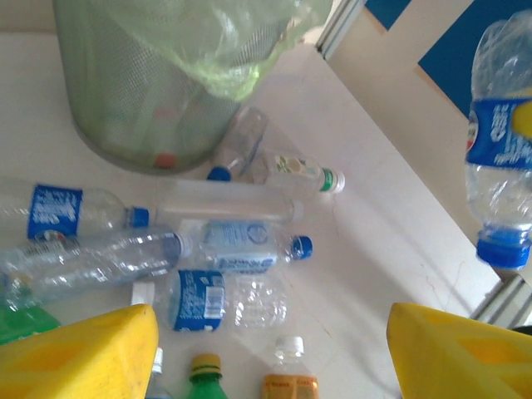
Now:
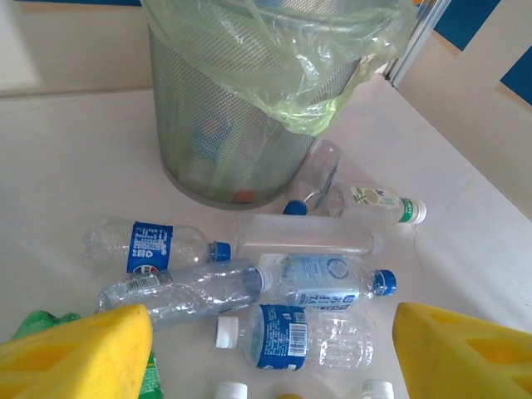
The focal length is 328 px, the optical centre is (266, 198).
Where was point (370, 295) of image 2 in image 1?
[287, 259]
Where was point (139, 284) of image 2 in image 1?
[39, 251]
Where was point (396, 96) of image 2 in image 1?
[326, 69]
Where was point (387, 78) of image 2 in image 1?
[320, 50]
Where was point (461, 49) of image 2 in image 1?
[387, 28]
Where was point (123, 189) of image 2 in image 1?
[25, 148]
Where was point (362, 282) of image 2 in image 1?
[280, 247]
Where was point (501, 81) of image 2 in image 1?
[419, 63]
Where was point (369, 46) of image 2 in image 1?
[291, 11]
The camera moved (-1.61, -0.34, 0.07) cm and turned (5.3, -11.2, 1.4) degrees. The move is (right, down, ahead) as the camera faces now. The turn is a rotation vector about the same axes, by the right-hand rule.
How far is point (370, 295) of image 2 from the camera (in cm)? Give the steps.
Same point in image 1: (287, 259)
Lens distortion: small
Without the rotation = (287, 259) rotated by (-5.3, 11.2, -1.4) degrees = (356, 292)
Parallax in x = 356 − 370 = -14 px
Pixels from centre = 356 − 266 = 90 px
Depth = (focal length × move right − pixels from centre × move ahead) / parallax = (328 × (-1.61) − 90 × 0.07) / (-14) = (-528.08 − 6.3) / (-14) = -534.38 / (-14) = 38.2 cm
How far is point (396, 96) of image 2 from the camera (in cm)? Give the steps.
Same point in image 1: (326, 69)
Lens distortion: small
Without the rotation = (326, 69) rotated by (-5.3, 11.2, -1.4) degrees = (390, 95)
Parallax in x = 390 − 396 = -6 px, too small to triangulate
Estimated depth ≈ 79.9 cm
